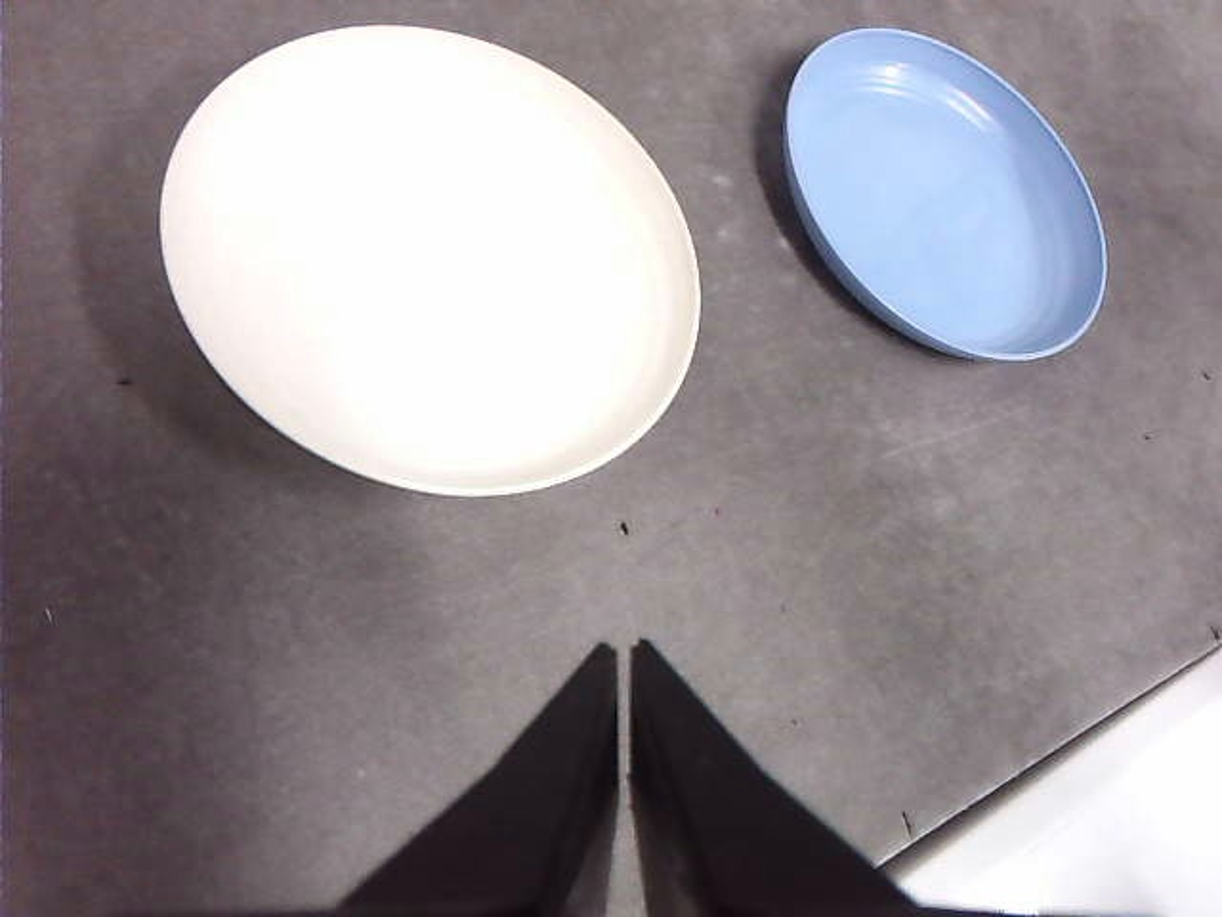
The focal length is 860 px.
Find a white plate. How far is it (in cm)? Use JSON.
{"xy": [430, 258], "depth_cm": 35.0}
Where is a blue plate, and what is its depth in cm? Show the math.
Location: (944, 201)
Opposite edges: (804, 62), (1078, 337)
Size in pixels = sqrt((1078 - 804)^2 + (337 - 62)^2) = 388 px
Physical size: about 20.0 cm
Depth = focal length * physical size / size in pixels = 860 * 20.0 / 388 = 44.3 cm
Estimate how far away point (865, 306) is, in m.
0.44
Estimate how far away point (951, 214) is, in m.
0.48
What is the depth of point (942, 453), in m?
0.42
